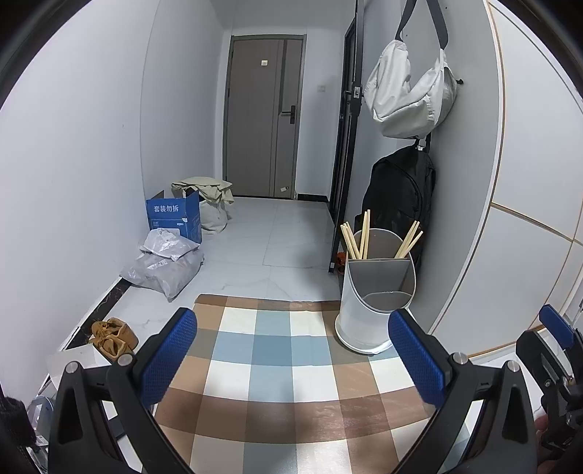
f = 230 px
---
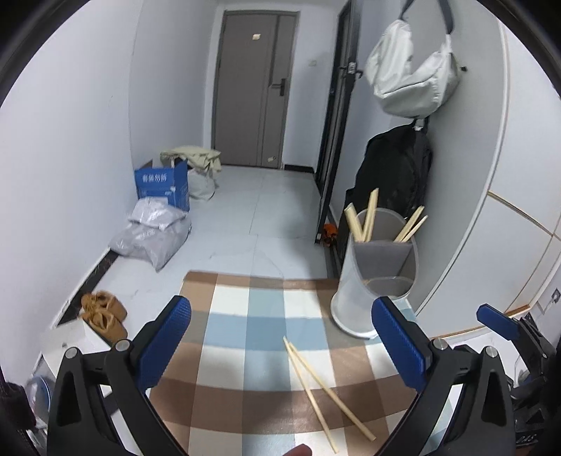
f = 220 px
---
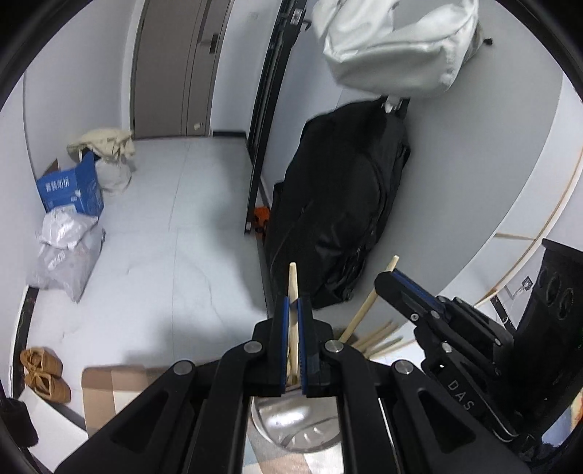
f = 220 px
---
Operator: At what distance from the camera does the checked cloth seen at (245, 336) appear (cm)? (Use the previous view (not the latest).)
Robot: 28.4 cm.
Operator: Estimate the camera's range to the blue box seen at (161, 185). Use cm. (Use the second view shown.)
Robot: Somewhere near 102.1 cm.
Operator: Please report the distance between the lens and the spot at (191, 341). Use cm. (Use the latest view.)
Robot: The depth is 62.0 cm.
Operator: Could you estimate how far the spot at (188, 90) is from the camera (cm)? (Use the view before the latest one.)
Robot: 137.5 cm or so.
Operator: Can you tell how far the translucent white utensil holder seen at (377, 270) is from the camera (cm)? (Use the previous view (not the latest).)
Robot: 28.1 cm from the camera.
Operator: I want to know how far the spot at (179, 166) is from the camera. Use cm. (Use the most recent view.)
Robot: The spot at (179, 166) sits about 131.8 cm away.
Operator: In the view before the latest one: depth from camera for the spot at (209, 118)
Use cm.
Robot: Somewhere near 187.9 cm.
